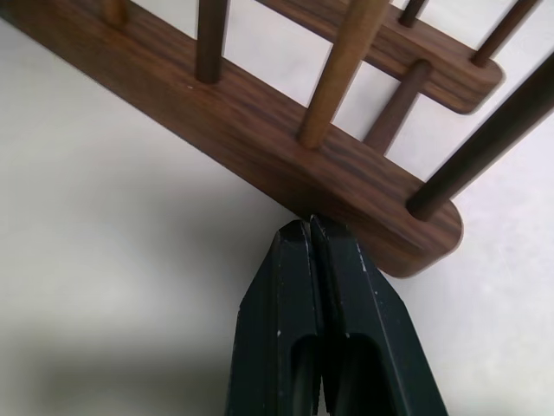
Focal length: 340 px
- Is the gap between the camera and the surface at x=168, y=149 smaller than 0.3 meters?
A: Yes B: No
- A: Yes
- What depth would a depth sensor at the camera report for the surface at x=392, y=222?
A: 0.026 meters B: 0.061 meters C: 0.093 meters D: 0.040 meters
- C: 0.093 meters
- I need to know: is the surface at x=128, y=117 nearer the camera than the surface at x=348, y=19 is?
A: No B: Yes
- A: No
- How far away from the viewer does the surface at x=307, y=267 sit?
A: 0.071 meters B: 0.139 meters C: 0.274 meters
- A: 0.071 meters
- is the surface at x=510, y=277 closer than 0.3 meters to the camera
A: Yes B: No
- A: Yes
